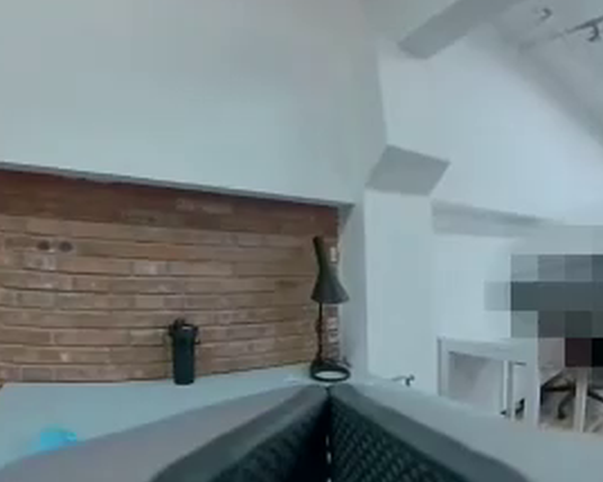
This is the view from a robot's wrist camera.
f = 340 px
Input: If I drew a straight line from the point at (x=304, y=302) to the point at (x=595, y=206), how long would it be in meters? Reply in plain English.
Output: Estimated: 3.54 m.
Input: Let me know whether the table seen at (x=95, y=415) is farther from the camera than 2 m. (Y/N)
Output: N
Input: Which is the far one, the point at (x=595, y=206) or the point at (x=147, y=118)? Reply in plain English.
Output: The point at (x=595, y=206) is further away.
